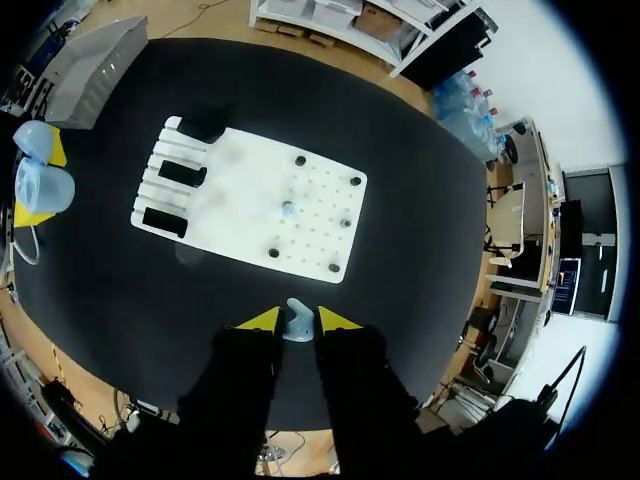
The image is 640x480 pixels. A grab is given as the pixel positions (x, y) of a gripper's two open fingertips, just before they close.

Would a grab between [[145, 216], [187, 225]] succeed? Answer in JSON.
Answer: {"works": false, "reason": "finger_hits_object"}

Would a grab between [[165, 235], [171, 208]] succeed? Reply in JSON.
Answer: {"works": true}

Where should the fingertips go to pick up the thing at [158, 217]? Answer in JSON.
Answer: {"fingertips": [[166, 239], [174, 205]]}

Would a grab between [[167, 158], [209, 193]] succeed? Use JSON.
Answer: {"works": true}

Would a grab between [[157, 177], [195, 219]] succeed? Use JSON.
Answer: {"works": false, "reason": "slips"}

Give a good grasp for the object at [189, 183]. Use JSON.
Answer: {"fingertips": [[180, 193], [192, 160]]}

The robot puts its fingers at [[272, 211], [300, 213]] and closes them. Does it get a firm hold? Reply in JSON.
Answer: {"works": true}

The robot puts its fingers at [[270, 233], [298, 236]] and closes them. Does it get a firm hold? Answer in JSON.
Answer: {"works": false, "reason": "misses"}

